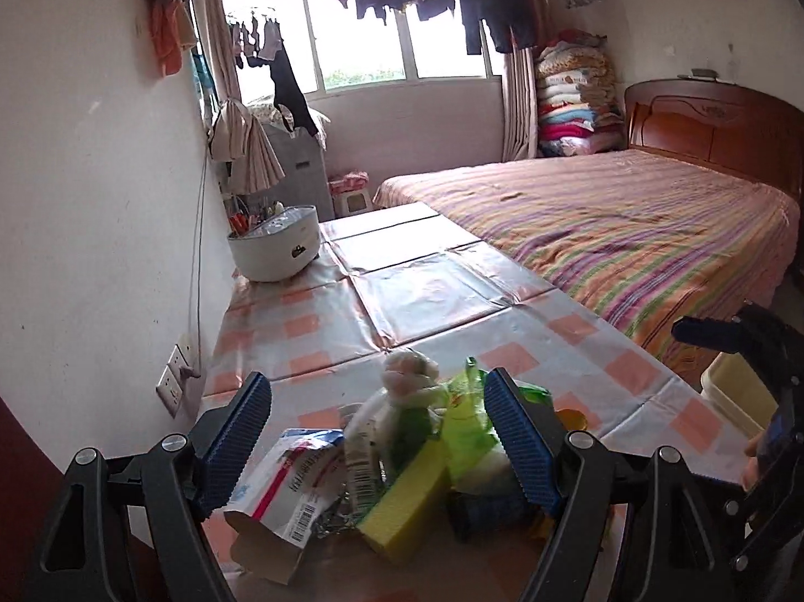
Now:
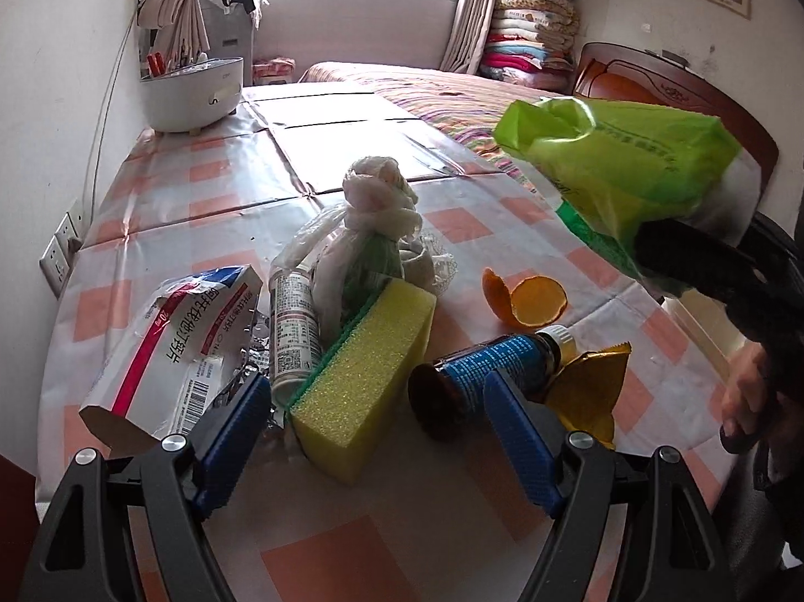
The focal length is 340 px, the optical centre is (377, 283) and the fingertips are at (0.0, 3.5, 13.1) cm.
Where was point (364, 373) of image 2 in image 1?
[403, 502]
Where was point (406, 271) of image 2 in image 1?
[435, 429]
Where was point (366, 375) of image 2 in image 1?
[404, 503]
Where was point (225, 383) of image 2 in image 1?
[327, 504]
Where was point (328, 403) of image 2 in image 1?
[379, 521]
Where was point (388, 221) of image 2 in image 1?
[414, 400]
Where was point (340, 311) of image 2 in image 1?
[390, 462]
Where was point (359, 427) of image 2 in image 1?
[395, 534]
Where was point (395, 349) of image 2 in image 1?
[424, 486]
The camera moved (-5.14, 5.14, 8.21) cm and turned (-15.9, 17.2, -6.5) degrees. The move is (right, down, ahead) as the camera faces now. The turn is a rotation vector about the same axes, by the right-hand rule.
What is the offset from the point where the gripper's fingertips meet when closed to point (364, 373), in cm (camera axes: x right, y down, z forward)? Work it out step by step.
In image 1: (403, 502)
Lens distortion: noticeable, but triangulation still works here
Without the rotation = (403, 502) rotated by (15.9, -17.2, 6.5) degrees = (284, 386)
Parallax in x = 284 − 364 = -80 px
Pixels from centre = 284 − 377 = -93 px
Depth = (focal length × move right − pixels from centre × move ahead) / parallax = (340 × (-5.14) − (-93) × 8.21) / (-80) = (-1747.6 − (-763.53)) / (-80) = -984.07 / (-80) = 12.3 cm
Right of the camera = (x − centre x) × depth / focal length = (364 − 377) × 12.3 / 340 = -0.5 cm
Down from the camera = (y − centre y) × depth / focal length = (373 − 283) × 12.3 / 340 = 3.3 cm
From the fingertips = (right, down, depth) − fingertips = (-0.5, 3.3, 12.3) − (0.0, 3.5, 13.1) = (-0.5, -0.2, -0.8) cm
Would the fingertips close on that exact spot? yes
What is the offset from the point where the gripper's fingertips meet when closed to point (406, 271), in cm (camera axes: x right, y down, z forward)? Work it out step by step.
In image 1: (435, 429)
Lens distortion: too large to triangulate
Estimated depth ≈ 22.0 cm
Right of the camera = (x − centre x) × depth / focal length = (406 − 377) × 22.0 / 340 = 1.9 cm
Down from the camera = (y − centre y) × depth / focal length = (271 − 283) × 22.0 / 340 = -0.8 cm
From the fingertips = (right, down, depth) − fingertips = (1.9, -0.8, 22.0) − (0.0, 3.5, 13.1) = (1.9, -4.3, 8.9) cm
Would the fingertips close on that exact spot? no
